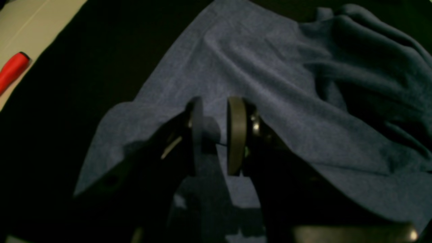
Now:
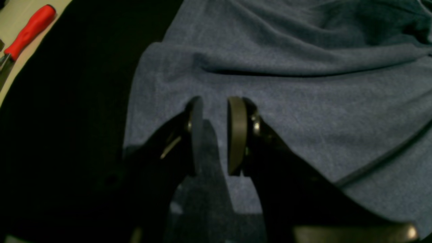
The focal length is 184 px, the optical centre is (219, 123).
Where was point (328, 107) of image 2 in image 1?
hidden
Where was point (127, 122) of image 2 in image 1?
hidden
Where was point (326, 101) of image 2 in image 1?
hidden
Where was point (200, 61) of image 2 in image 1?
hidden
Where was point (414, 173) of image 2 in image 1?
out of view
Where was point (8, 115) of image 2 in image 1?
out of view
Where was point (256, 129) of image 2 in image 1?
on the gripper
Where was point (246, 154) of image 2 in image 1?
on the gripper
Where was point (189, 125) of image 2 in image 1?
on the gripper
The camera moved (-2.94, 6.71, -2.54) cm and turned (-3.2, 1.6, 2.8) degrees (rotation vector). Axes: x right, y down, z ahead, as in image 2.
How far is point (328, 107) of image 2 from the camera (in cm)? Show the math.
Match in image 1: hidden, so can't triangulate
Depth by eye ≈ 18.8 cm
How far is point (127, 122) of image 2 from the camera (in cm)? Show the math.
Match in image 1: hidden, so can't triangulate
Depth by eye ≈ 16.9 cm
